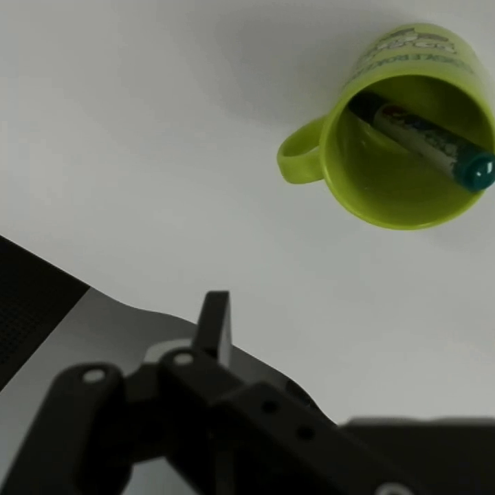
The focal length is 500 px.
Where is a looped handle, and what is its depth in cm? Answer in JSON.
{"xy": [300, 157], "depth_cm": 28.0}
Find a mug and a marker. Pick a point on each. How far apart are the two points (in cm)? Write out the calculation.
Mug: pixel (419, 67), depth ≈ 22.3 cm
Marker: pixel (459, 159), depth ≈ 23.1 cm
Difference in the image plane ≈ 4.4 cm
Depth difference = 23.1 - 22.3 = 0.8 cm
Straight-line distance = √(difference in the image plane² + depth difference²) = √(4.4² + 0.8²) = 4.5 cm
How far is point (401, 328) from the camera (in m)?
0.436
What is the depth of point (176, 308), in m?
0.497
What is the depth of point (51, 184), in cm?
44.4
